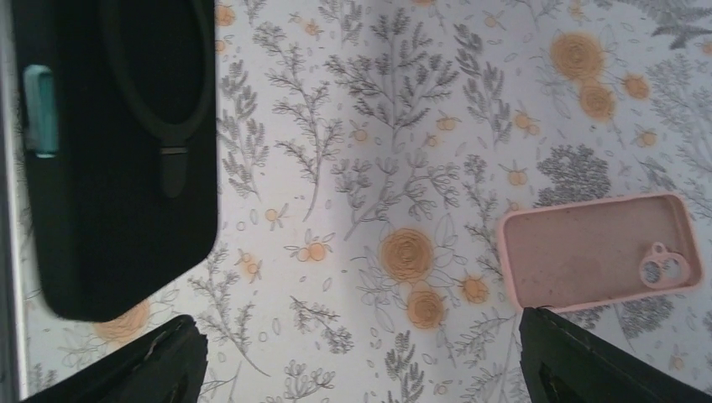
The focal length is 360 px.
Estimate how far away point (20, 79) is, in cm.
7.5
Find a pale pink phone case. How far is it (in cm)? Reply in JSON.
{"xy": [599, 252], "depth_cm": 27.2}
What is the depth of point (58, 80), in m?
0.075
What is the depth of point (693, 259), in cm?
27.4
